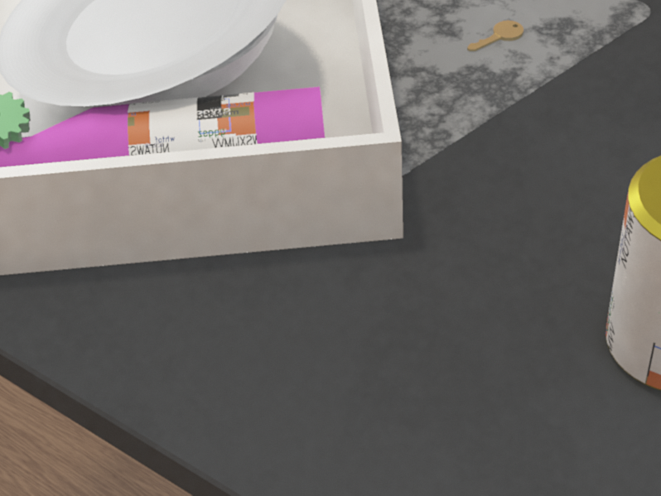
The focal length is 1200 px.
Tell me which of the point at (x=634, y=243) and the key at (x=499, y=33) is more distant from the lens.
The key at (x=499, y=33)
How much farther into the scene does the point at (x=539, y=209) lie than the point at (x=640, y=218)?
Approximately 16.2 cm
Checking: how far is the point at (x=479, y=163) from my camera right now?
Approximately 75.9 cm
distance camera the point at (x=407, y=430)
Approximately 61.6 cm
Estimate how far from the lens the point at (x=640, y=361) is.
Approximately 61.5 cm
What's the distance from my viewpoint to the point at (x=380, y=38)?
Approximately 73.1 cm
